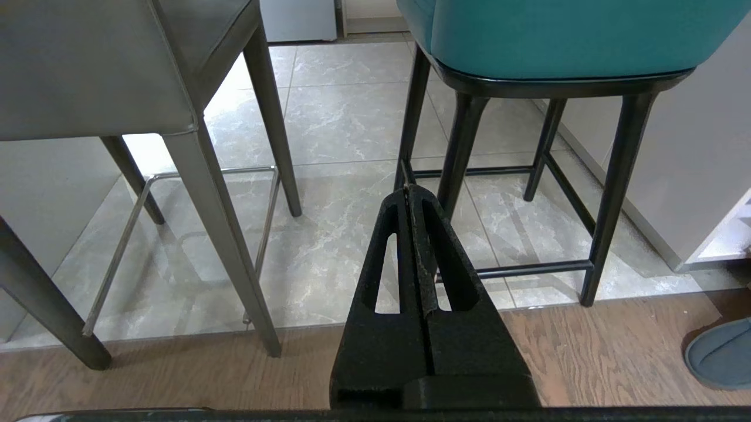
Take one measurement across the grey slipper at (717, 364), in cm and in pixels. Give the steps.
Actual span ≈ 12.2 cm
Edge pixels: (717, 326), (717, 388)
Span in pixels = 388 − 326 = 62 px
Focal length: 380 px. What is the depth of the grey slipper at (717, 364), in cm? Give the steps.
Depth = focal length × actual span / span in pixels = 380 × 12.2 / 62 = 74.8 cm
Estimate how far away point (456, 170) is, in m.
0.624
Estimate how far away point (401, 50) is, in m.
2.034
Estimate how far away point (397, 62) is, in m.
1.920
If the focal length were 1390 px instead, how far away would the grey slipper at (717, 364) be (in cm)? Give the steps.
Depth = focal length × actual span / span in pixels = 1390 × 12.2 / 62 = 273.5 cm
